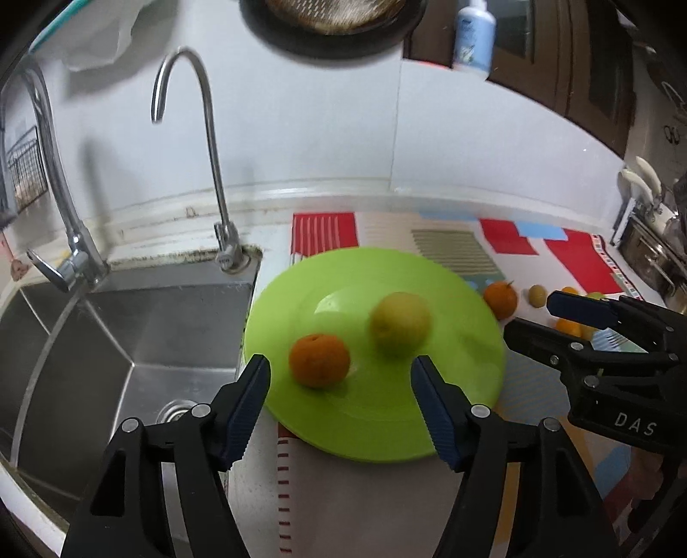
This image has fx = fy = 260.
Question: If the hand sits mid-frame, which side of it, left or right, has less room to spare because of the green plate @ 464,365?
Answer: Right.

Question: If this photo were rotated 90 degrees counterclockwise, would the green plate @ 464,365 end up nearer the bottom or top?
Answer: Top.

